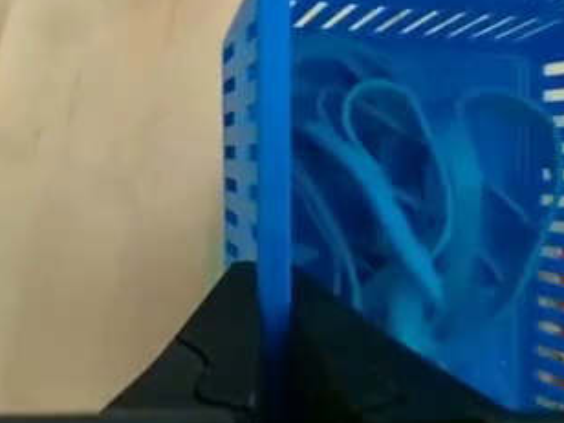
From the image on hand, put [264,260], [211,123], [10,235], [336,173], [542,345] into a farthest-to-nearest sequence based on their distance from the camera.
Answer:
[211,123]
[10,235]
[542,345]
[336,173]
[264,260]

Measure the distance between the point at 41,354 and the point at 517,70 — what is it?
0.841 feet

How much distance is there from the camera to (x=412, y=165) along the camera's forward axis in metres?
0.17

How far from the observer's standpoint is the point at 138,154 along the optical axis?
33.9cm

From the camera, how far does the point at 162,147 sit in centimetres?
34.5

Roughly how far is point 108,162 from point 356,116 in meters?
0.20

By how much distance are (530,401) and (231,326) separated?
14.1 cm

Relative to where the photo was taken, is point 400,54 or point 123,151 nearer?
point 400,54

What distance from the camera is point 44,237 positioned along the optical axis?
1.024ft

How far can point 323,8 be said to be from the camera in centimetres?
15.5

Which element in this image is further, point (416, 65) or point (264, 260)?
point (416, 65)

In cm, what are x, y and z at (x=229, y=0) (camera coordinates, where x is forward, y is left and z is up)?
(37.8, 3.4, 13.6)

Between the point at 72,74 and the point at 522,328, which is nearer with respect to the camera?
the point at 522,328

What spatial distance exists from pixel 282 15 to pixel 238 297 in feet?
0.14

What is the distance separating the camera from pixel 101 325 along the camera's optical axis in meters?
0.32

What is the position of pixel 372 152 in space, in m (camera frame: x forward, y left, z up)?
(0.168, -0.024, 0.016)

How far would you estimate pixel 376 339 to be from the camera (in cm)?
7.7

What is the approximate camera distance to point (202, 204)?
0.35 meters

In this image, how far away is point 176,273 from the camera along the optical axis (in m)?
0.34

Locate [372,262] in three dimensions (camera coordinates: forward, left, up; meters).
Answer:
(0.163, -0.024, -0.013)

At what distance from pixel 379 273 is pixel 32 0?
0.28 metres

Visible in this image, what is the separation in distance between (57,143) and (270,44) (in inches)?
10.45

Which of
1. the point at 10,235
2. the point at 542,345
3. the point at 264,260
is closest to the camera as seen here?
the point at 264,260
